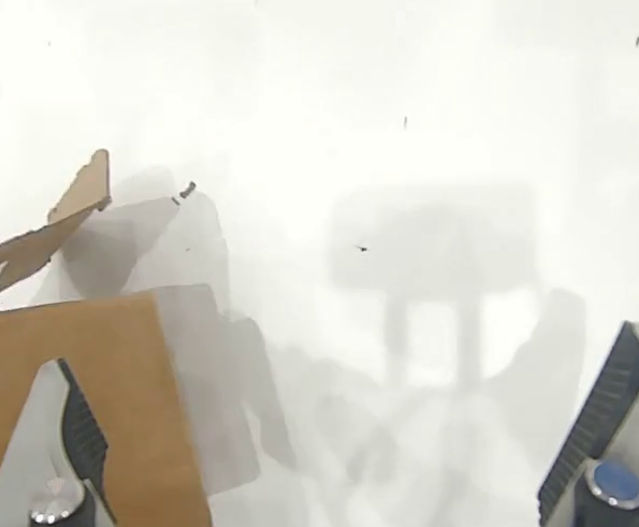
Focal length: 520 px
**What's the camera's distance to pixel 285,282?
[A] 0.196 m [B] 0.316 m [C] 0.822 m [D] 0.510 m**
A

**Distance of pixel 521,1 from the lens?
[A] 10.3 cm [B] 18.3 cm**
B

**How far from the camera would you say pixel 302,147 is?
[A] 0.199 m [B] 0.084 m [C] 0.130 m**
A

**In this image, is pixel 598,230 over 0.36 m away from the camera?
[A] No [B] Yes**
A

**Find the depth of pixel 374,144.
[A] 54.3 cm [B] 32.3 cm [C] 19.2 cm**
C

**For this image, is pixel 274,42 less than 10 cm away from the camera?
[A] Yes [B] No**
B

